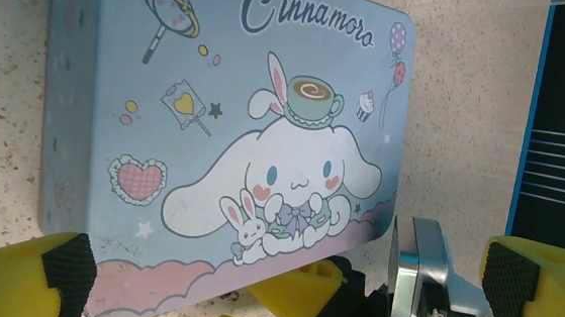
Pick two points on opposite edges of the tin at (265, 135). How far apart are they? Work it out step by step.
Real size ≈ 18.2 cm
Edges: (44, 121), (403, 144)
Size in the image = √((403 - 44)² + (144 - 121)²) = 360 px
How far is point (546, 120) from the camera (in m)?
0.671
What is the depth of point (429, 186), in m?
0.424
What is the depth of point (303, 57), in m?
0.169
